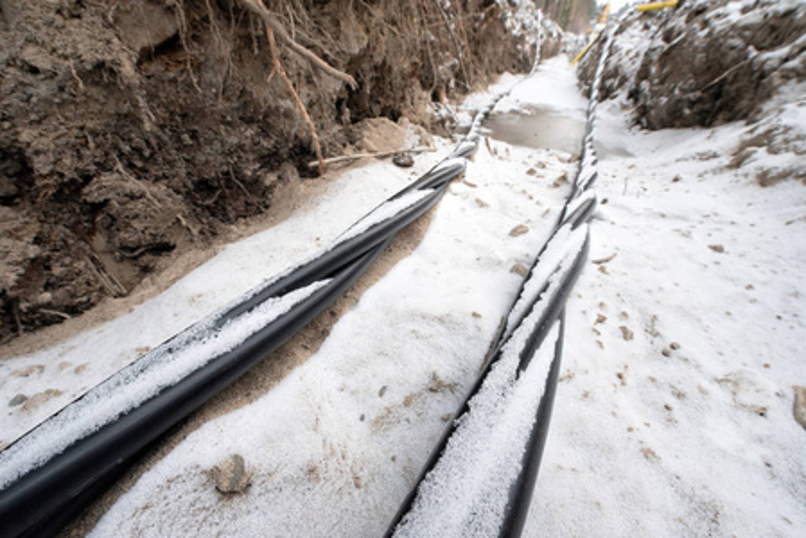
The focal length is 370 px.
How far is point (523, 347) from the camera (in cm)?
44.5
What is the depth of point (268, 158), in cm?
82.1
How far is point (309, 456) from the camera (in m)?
0.423
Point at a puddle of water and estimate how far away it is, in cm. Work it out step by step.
Pixel: (537, 130)
Opposite edges: (485, 122), (584, 135)
Span in pixels = sqrt((584 - 485)^2 + (135 - 122)^2) = 100 px
Real span ≈ 46.5 cm
Depth = focal length * real span / span in pixels = 370 * 46.5 / 100 = 172.1 cm
